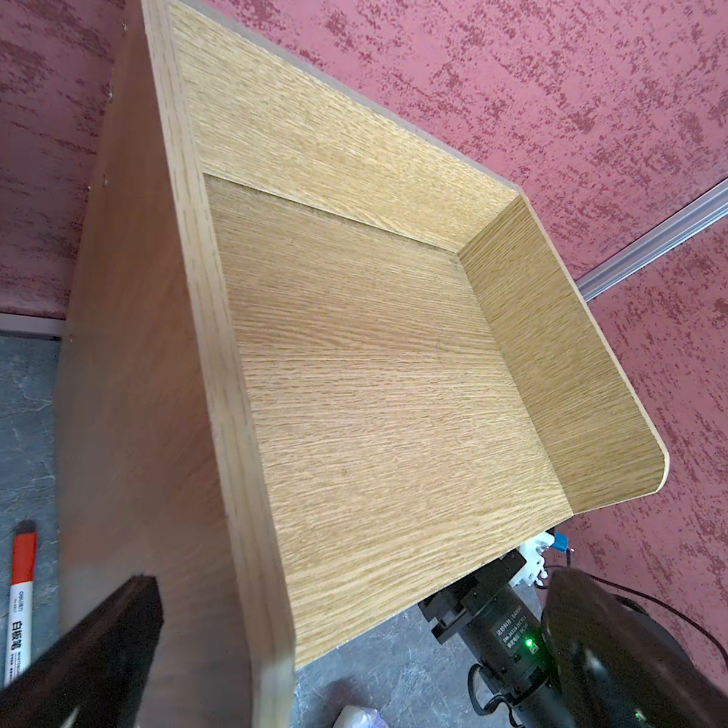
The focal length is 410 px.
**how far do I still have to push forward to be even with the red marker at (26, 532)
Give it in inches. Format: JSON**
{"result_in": 8.1}

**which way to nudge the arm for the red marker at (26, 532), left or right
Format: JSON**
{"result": "left"}

